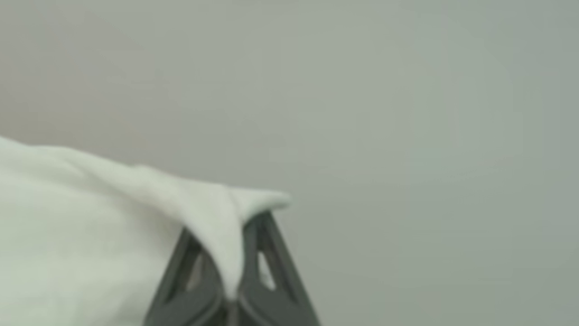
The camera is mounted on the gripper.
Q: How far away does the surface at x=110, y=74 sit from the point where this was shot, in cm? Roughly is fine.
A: About 40 cm
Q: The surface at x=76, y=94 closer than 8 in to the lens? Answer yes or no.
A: No
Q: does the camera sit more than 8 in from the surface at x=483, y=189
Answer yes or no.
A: Yes
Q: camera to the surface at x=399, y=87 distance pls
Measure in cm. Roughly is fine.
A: About 42 cm
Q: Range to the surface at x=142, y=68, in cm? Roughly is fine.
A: About 40 cm
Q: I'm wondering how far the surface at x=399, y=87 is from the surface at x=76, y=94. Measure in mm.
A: About 245 mm
